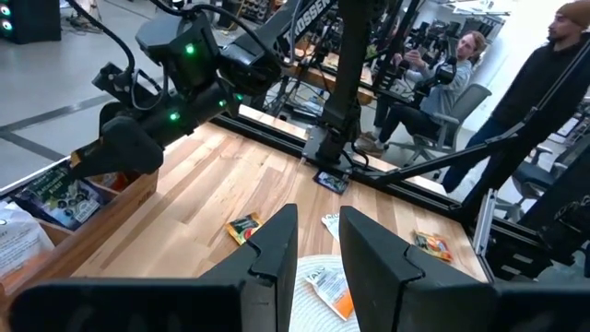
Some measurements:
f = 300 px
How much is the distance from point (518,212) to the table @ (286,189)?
about 2816mm
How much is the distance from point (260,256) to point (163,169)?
about 510mm
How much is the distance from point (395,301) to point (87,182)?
about 417mm
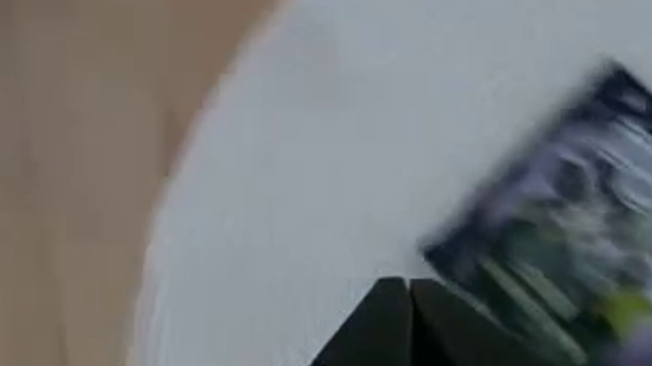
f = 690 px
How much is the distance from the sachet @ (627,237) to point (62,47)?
about 250mm
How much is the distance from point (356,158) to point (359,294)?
about 43mm
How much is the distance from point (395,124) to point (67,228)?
about 141mm
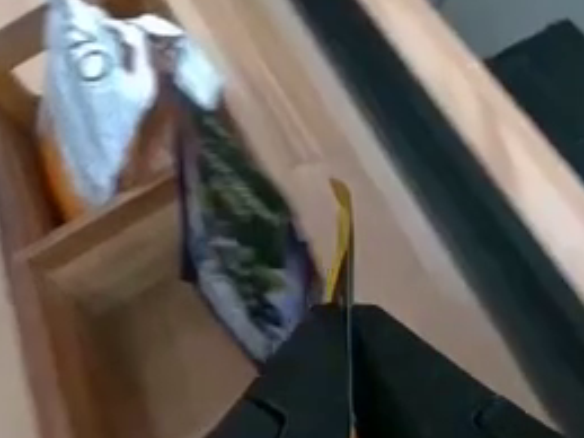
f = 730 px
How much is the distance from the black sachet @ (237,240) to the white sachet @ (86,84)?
about 71mm
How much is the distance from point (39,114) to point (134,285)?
about 75mm
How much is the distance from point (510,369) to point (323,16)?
about 153mm
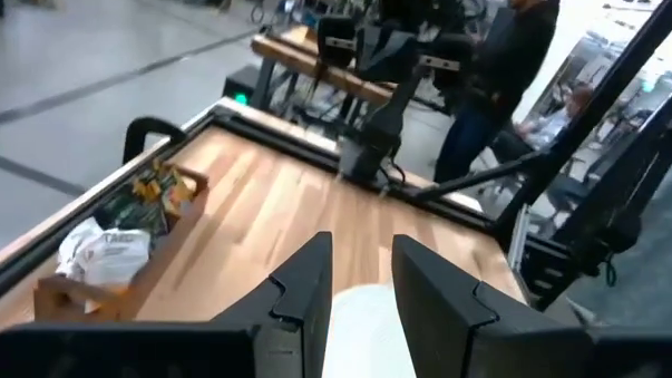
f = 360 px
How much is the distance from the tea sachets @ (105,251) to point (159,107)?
about 2464mm
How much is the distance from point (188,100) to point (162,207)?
about 2564mm
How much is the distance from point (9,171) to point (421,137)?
about 3037mm
